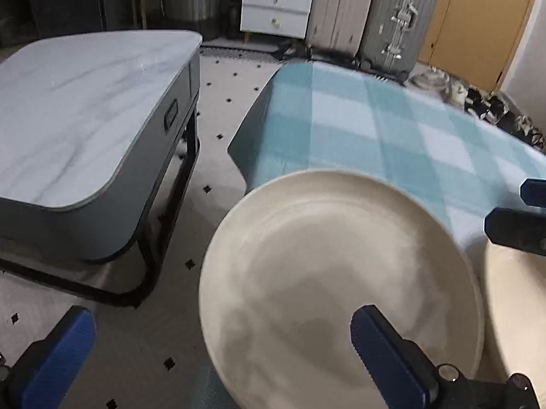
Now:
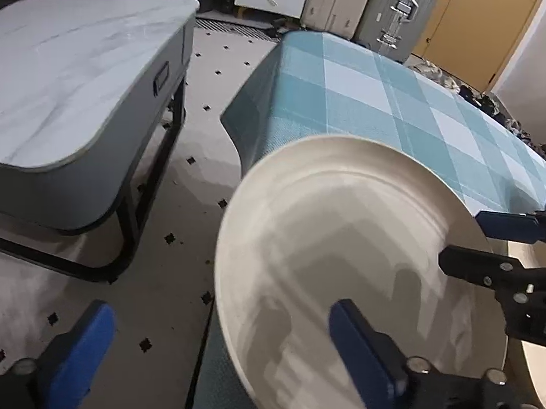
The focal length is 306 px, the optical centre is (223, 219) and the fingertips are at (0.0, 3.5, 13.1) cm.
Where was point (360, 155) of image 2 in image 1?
[337, 185]
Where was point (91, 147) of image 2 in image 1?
[108, 188]
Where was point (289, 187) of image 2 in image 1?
[269, 220]
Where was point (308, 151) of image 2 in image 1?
[287, 187]
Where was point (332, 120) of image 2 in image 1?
[315, 152]
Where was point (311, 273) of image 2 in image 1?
[288, 297]
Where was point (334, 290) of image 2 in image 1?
[309, 312]
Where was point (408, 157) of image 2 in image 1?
[385, 182]
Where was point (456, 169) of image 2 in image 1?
[441, 184]
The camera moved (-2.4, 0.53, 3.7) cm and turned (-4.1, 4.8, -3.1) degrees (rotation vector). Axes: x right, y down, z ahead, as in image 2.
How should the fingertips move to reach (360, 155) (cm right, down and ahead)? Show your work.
Match in image 1: (337, 185)
Lens distortion: too large to triangulate
Estimated depth ≈ 18.3 cm
Right of the camera ≈ 8.9 cm
Down from the camera ≈ -4.2 cm
From the fingertips = (right, down, depth) − fingertips = (8.9, -4.2, 18.3) − (0.0, 3.5, 13.1) = (8.9, -7.7, 5.2) cm
Between the fingers? no
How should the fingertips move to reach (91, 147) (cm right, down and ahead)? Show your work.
Match in image 1: (108, 188)
Lens distortion: too large to triangulate
Estimated depth ≈ 30.6 cm
Right of the camera ≈ -14.5 cm
Down from the camera ≈ -7.8 cm
From the fingertips = (right, down, depth) − fingertips = (-14.5, -7.8, 30.6) − (0.0, 3.5, 13.1) = (-14.5, -11.3, 17.5) cm
Between the fingers? no
